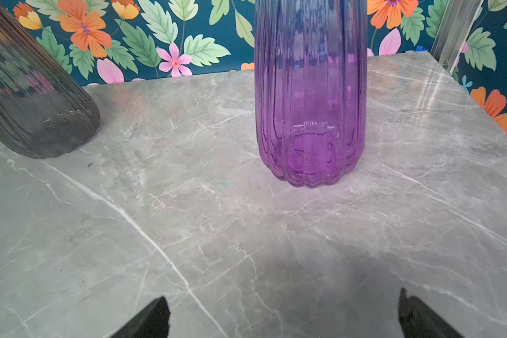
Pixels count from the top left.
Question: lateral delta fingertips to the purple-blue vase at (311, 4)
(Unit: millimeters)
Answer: right 18 millimeters

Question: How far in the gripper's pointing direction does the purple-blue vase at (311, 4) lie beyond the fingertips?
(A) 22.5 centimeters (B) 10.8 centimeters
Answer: (B)

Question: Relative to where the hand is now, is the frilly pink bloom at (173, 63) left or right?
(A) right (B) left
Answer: (B)

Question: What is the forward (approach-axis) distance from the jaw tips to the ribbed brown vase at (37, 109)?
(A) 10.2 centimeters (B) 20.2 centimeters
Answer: (B)

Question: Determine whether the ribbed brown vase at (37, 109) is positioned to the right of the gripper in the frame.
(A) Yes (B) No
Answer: (B)

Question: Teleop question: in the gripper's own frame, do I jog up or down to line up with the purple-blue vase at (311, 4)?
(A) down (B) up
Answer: (B)

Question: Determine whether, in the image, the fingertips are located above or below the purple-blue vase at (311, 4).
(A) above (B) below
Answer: (B)

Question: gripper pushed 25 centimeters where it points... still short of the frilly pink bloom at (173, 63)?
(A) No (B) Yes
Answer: (B)

